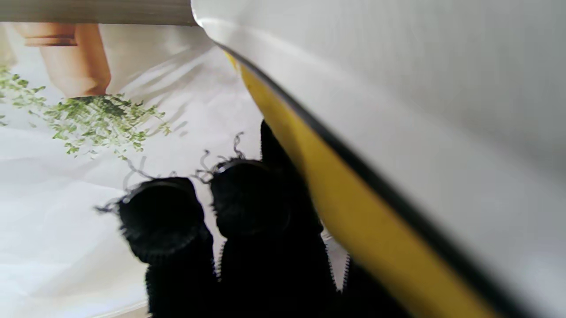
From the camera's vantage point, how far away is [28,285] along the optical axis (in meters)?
0.391

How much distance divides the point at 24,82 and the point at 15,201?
0.599ft

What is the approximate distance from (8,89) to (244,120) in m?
0.366

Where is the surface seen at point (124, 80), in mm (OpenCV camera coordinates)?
(-267, -141, 408)

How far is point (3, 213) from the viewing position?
0.362 m

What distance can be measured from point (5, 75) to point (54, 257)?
0.294 m

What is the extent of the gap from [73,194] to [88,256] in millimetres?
119

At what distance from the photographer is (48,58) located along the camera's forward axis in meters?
0.352

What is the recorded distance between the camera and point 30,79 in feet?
1.145

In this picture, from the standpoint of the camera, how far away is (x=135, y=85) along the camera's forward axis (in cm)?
41.8

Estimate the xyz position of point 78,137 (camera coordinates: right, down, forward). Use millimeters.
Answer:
(-334, -43, 393)

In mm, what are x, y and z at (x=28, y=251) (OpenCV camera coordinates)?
(-411, 143, 384)

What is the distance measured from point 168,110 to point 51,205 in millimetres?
244

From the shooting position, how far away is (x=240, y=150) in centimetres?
53.8

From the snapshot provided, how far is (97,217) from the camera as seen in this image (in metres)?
0.428

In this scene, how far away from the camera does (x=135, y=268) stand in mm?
474

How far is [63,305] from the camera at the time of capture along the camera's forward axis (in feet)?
1.382

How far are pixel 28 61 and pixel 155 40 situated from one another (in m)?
0.179
